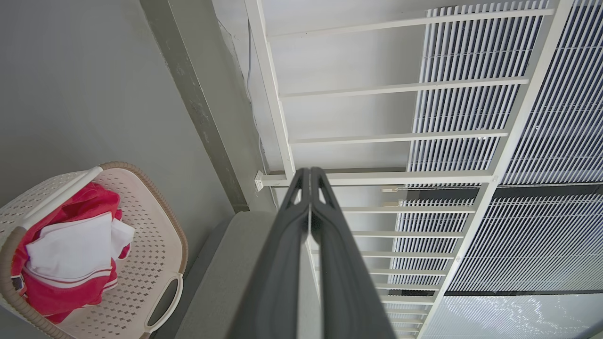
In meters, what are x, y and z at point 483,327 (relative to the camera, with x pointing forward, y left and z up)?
(1.684, -1.411, -1.282)

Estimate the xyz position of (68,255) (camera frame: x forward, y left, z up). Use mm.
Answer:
(331, 352, -143)

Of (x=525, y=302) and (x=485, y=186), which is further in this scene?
(x=525, y=302)

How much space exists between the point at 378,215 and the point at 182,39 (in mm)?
1154

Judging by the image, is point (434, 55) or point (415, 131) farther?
point (415, 131)

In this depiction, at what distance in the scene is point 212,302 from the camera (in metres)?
0.533

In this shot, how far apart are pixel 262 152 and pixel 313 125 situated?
0.931 feet

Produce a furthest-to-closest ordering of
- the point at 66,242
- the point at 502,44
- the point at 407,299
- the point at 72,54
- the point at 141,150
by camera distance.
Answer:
the point at 407,299
the point at 502,44
the point at 141,150
the point at 72,54
the point at 66,242

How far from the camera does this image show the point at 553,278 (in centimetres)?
128.3

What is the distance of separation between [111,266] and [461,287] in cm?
184.2

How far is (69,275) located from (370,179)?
3.038 feet

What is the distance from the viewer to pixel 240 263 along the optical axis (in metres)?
0.612

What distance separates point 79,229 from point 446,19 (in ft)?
3.185

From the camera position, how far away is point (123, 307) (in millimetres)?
406

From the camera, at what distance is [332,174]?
1036 mm

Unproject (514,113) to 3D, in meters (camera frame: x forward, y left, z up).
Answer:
(0.733, -0.708, 0.159)

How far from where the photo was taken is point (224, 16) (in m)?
0.838

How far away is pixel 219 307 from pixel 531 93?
1062mm

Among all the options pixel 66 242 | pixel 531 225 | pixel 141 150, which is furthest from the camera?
pixel 531 225

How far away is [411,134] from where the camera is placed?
2.745 feet

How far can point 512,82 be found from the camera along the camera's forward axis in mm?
675

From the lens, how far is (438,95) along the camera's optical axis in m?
0.773

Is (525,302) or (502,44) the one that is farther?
(525,302)
